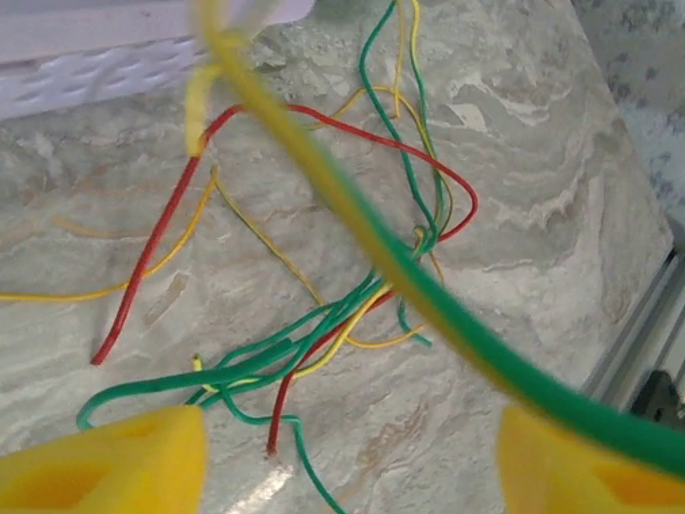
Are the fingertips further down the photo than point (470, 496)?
no
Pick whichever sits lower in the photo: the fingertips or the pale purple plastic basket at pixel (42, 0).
the fingertips
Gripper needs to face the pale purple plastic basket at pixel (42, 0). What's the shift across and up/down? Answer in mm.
117 to the left, 66 up
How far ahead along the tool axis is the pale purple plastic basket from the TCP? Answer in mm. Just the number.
149
